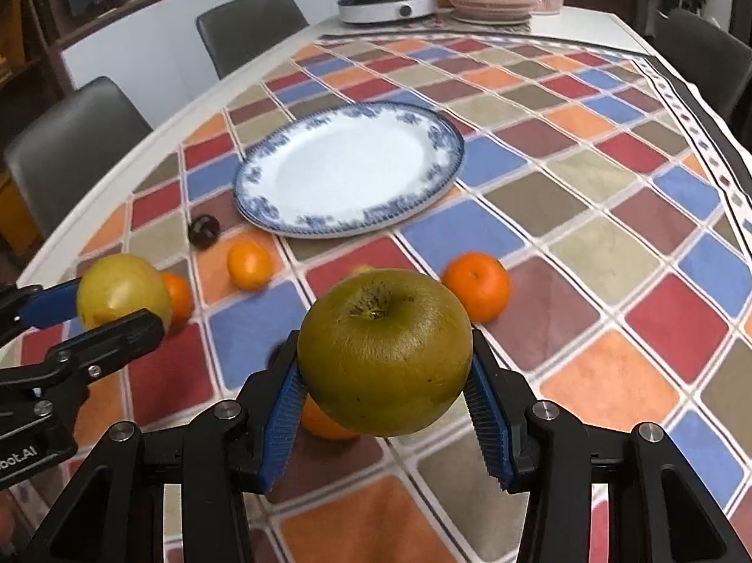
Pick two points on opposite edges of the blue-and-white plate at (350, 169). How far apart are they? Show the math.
Physical size ≈ 21.2 cm
Opposite edges: (235, 199), (463, 141)
Apparent size = √((463 - 235)² + (199 - 141)²) = 235 px
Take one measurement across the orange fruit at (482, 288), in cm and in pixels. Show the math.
Physical size ≈ 3.9 cm
Opposite edges: (459, 256), (500, 312)
Apparent size = √((500 - 459)² + (312 - 256)²) = 69 px
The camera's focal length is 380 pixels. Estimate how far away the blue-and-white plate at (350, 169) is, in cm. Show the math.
Depth = focal length · physical size / apparent size = 380 · 21.2 / 235 = 34.3 cm
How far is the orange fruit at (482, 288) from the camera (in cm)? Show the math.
Depth = focal length · physical size / apparent size = 380 · 3.9 / 69 = 21.5 cm
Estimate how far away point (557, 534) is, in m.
0.040
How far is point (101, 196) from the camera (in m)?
0.401
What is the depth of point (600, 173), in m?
0.299
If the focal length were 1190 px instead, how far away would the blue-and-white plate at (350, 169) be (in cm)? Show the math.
Depth = focal length · physical size / apparent size = 1190 · 21.2 / 235 = 107.4 cm
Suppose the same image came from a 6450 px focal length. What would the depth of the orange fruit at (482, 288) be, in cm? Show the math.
Depth = focal length · physical size / apparent size = 6450 · 3.9 / 69 = 364.6 cm
